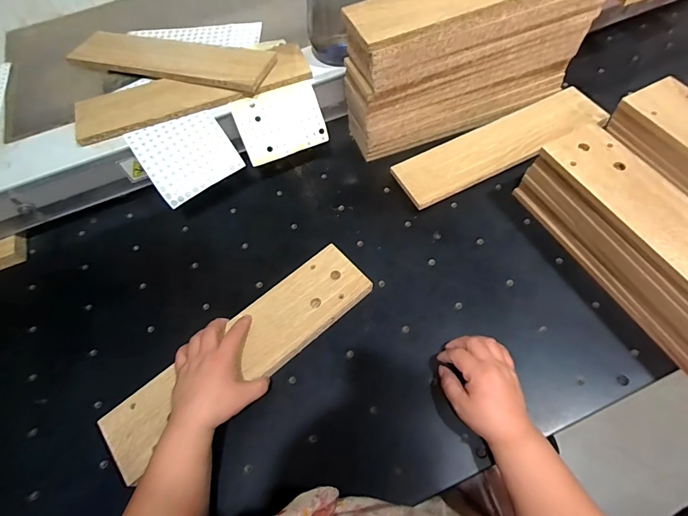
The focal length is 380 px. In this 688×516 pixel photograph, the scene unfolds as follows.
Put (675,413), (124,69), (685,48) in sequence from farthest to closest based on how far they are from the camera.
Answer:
(675,413) > (685,48) > (124,69)

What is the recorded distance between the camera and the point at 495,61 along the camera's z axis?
0.581m

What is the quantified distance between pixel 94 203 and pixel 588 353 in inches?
29.70

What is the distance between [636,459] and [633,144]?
1060 mm

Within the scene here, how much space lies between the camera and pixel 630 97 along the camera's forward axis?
54.4 centimetres

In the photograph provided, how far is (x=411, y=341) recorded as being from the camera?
1.669 ft

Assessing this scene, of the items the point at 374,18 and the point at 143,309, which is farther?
the point at 143,309

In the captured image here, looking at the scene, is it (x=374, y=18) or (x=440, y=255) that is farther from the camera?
(x=440, y=255)

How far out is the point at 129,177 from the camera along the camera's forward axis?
60.0 cm

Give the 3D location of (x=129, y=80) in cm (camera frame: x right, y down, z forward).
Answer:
(-35.5, -29.4, 63.6)

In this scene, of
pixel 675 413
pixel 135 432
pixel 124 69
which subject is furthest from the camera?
pixel 675 413

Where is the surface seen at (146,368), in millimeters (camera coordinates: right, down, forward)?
(-265, 148, 516)

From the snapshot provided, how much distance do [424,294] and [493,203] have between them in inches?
7.74

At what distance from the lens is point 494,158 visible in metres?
0.620

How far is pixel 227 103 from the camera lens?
59.9cm

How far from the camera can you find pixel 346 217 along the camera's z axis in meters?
0.615

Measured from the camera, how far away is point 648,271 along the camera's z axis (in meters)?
0.454

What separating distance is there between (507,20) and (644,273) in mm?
374

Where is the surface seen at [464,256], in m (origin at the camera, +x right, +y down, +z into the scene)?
(0.178, -0.002, 0.567)

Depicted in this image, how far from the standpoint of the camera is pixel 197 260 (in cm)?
59.3

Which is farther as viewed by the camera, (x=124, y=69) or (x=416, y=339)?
(x=124, y=69)

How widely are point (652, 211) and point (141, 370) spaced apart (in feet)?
2.210

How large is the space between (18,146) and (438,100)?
2.112 ft
